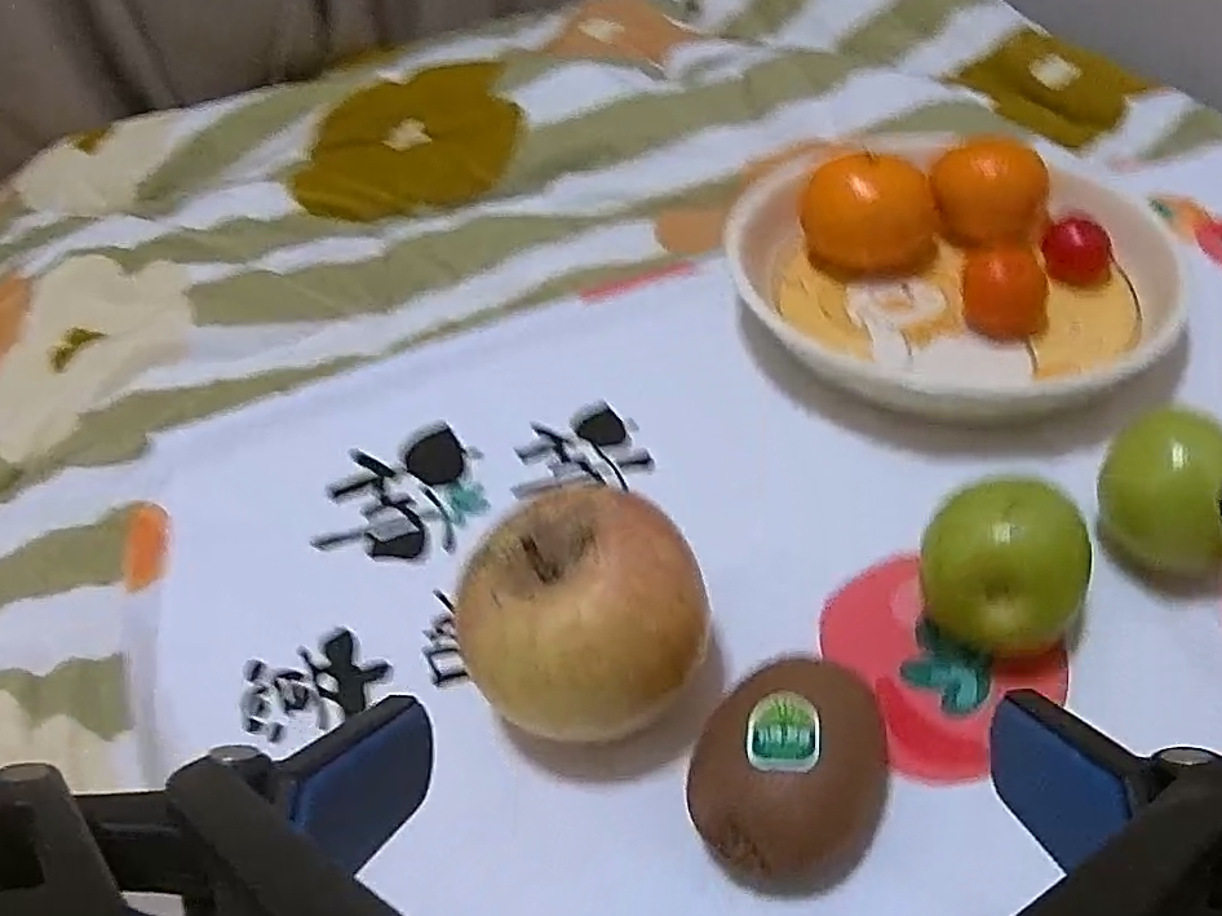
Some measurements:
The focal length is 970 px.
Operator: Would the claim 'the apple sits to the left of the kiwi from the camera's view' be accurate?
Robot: yes
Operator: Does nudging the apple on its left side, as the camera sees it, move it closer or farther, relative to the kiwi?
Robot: closer
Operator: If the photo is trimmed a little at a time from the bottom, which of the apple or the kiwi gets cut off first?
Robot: the kiwi
